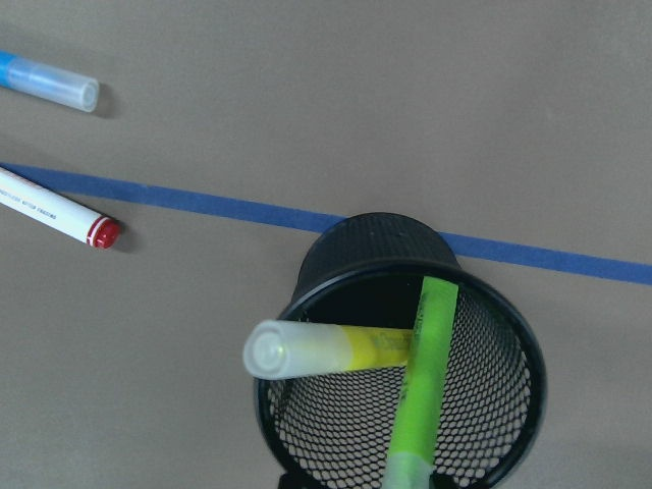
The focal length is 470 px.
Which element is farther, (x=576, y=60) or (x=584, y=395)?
(x=584, y=395)

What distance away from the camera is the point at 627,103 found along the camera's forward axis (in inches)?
8.21

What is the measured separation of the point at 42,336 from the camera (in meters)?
0.251

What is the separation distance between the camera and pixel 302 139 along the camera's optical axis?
8.65 inches

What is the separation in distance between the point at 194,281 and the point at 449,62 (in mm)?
161

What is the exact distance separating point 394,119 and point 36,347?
0.730 feet

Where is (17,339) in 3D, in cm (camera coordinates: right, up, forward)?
(-16.6, -5.2, 25.2)

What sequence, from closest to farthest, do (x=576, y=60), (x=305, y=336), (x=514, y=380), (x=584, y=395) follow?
(x=305, y=336) → (x=514, y=380) → (x=576, y=60) → (x=584, y=395)

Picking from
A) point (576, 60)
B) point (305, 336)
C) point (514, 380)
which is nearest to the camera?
point (305, 336)

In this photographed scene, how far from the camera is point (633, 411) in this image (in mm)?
243

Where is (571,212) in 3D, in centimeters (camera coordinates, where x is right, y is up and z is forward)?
(11.5, 1.4, 22.1)

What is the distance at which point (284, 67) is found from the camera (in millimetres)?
213

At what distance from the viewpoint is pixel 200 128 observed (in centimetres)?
22.1

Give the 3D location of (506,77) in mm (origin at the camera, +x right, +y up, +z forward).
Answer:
(80, 73, 209)

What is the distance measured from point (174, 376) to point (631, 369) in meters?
0.237

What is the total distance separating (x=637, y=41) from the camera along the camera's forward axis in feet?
0.664

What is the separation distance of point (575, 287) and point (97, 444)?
10.63 inches

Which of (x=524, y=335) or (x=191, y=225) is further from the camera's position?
(x=191, y=225)

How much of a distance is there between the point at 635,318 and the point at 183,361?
23.0 centimetres

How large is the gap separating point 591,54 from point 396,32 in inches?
3.37

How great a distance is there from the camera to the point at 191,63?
0.215 metres

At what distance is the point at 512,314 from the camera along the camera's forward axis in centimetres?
13.6

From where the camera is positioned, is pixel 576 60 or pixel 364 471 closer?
pixel 364 471
